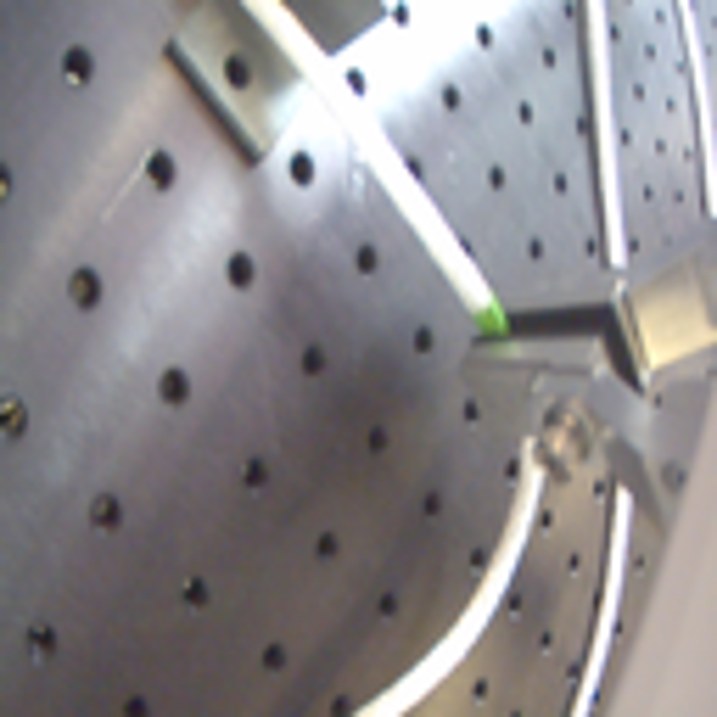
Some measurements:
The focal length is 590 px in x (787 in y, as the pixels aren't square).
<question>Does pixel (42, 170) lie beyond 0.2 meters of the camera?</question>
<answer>no</answer>
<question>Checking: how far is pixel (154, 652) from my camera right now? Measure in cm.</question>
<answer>roughly 12 centimeters</answer>
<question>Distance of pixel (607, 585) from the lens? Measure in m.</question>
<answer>roughly 0.22 meters</answer>
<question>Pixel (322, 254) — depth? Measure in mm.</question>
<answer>roughly 141 millimeters</answer>
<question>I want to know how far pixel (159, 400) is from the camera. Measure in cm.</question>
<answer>roughly 12 centimeters</answer>
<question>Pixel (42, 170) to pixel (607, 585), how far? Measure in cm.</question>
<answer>roughly 23 centimeters</answer>
